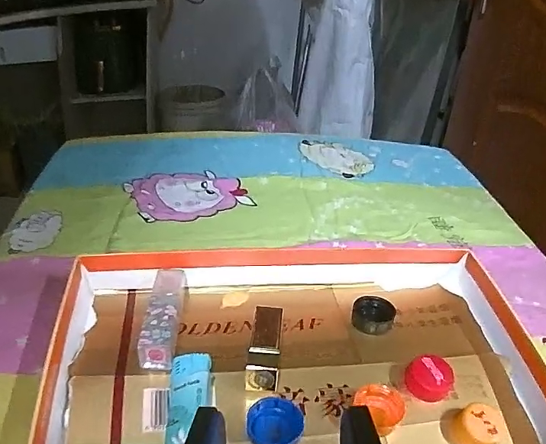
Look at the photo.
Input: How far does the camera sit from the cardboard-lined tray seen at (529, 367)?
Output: 26.6 centimetres
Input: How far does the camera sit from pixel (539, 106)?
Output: 80.0 centimetres
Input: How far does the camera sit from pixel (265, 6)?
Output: 198.8 centimetres
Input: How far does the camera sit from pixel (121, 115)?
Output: 172.2 centimetres
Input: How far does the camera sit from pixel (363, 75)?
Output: 147.0 centimetres
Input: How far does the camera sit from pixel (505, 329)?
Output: 29.7 centimetres
